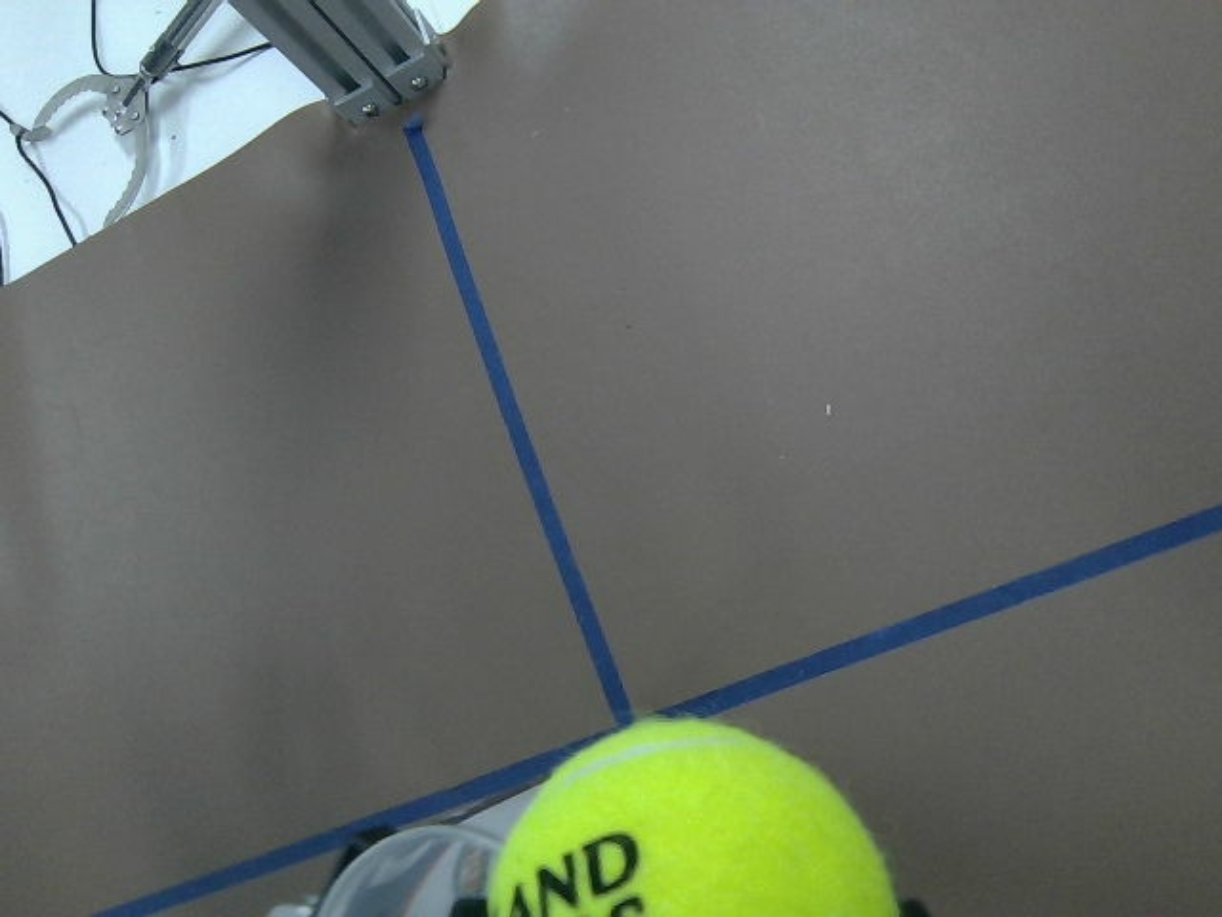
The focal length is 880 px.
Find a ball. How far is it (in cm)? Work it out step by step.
Position in the image: (676, 816)
Edge pixels: (522, 817), (858, 817)
Size in the image = 858 - 522 = 336 px
True size ≈ 5.2 cm
Depth = focal length · true size / size in the image = 880 · 5.2 / 336 = 13.6 cm
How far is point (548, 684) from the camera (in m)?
0.42
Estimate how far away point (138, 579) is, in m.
0.51
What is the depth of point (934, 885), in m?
0.36
